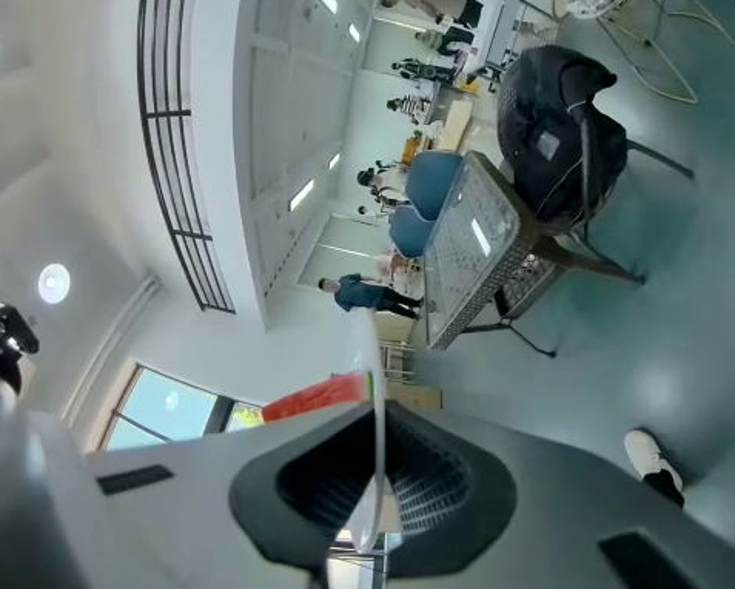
Q: How far apart are the spot at pixel (228, 187) and the spot at pixel (205, 114) in real space, point to point?
A: 2.5 feet
Q: Can you estimate how far the spot at pixel (191, 216) is from the spot at pixel (336, 85)?
A: 13.0 feet
Q: From the camera, how far is the spot at pixel (191, 216)?
A: 9.1 feet
Q: Is the spot at pixel (228, 187) or is the spot at pixel (336, 85) the farther one from the camera?
A: the spot at pixel (336, 85)
Q: Give me the range from the camera to the spot at pixel (191, 238).
A: 10.0 feet
Q: What's the distance to the spot at pixel (301, 134) from the camera position?
A: 11.6 feet
Q: Under 20 feet from the camera, the spot at pixel (399, 370)?
A: yep
